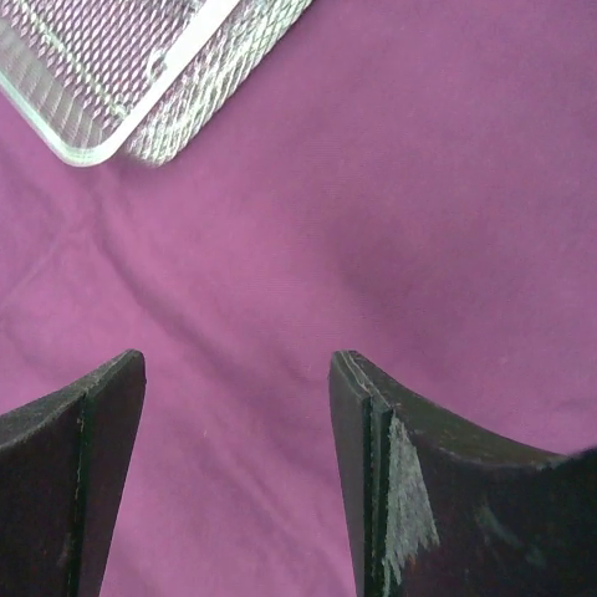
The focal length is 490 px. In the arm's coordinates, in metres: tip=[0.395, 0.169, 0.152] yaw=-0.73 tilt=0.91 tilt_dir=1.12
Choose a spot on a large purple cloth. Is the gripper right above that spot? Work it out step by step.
Large purple cloth: pixel (423, 192)
Where the gripper would land: (319, 328)
Error right in the image ~ 0.056 m
Error up in the image ~ 0.073 m
Image right, in the arm's axes = (cos(yaw), sin(yaw)) = (cos(-0.73), sin(-0.73)) = (0.745, -0.667)
Image up, in the arm's axes = (-sin(yaw), cos(yaw)) = (0.667, 0.745)
Move = error right * image right + error up * image up = 0.056 * (0.745, -0.667) + 0.073 * (0.667, 0.745) = (0.090, 0.017) m
Target = tip + move = (0.395, 0.169) + (0.090, 0.017) = (0.485, 0.186) m
Length of the move = sqrt(0.090**2 + 0.017**2) = 0.092 m
Lined up (within 0.02 m)? 0.092 >= 0.02, so no
